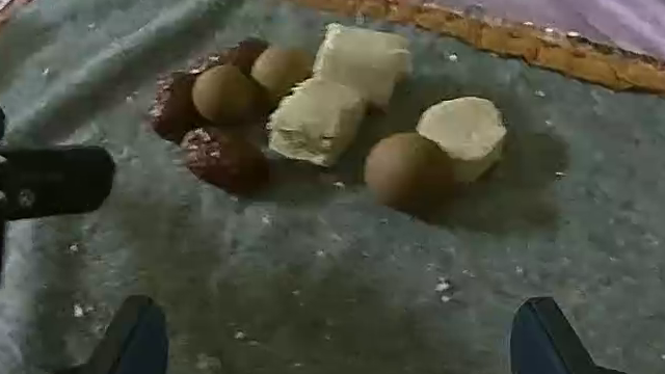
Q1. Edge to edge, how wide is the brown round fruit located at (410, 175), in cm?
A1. about 2 cm

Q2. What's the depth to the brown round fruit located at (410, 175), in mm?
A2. about 185 mm

